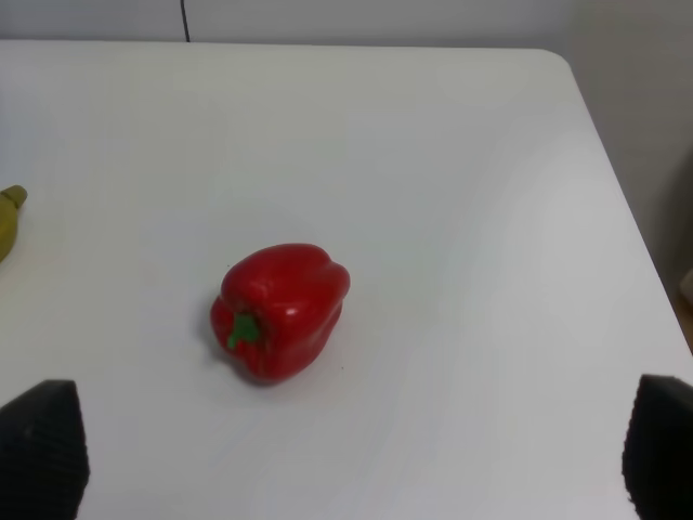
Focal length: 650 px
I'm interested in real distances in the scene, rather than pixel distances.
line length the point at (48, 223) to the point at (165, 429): 8.4 inches
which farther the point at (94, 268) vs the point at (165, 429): The point at (94, 268)
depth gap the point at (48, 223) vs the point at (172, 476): 5.2 inches
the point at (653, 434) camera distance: 4.5 inches
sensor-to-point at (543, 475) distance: 15.0 inches
